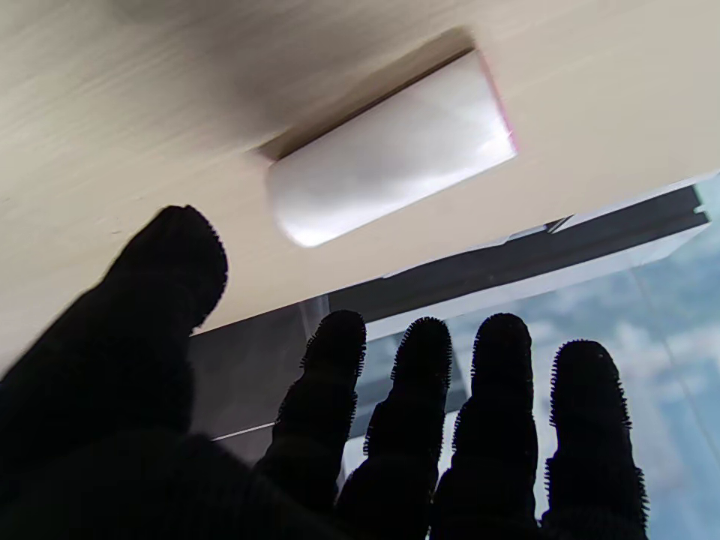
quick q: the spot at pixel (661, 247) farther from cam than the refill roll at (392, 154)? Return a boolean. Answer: true
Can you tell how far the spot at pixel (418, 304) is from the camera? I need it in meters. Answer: It's 0.594 meters away.
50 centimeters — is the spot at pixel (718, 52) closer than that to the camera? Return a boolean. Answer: true
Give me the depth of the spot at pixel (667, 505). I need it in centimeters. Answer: Roughly 46.0 centimeters.
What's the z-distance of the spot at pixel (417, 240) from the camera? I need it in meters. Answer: Its depth is about 0.406 meters.
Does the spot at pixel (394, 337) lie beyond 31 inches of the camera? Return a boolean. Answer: false
